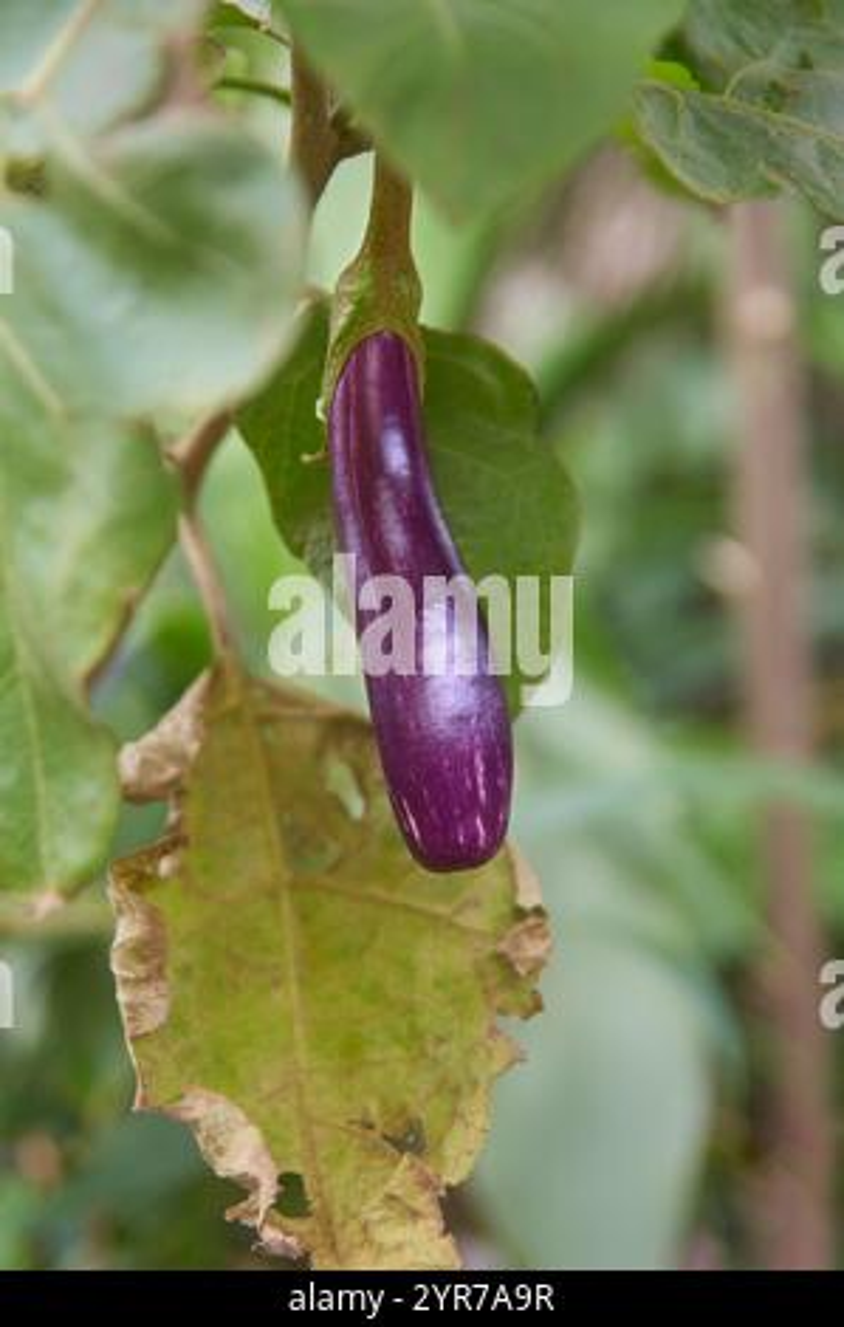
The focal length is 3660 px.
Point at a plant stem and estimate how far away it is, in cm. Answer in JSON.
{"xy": [193, 526], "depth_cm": 99.6}
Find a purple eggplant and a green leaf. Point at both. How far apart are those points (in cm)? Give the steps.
Purple eggplant: at (441, 631), depth ≈ 79.7 cm
Green leaf: at (311, 975), depth ≈ 94.2 cm
Difference in the image plane ≈ 9.3 cm
Depth difference = 94.2 - 79.7 = 14.5 cm
Straight-line distance = √(difference in the image plane² + depth difference²) = √(9.3² + 14.5²) = 17.2 cm
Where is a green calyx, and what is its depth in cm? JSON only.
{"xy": [376, 283], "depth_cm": 82.8}
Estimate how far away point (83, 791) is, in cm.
80.7
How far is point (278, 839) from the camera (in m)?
0.965
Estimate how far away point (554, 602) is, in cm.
93.2
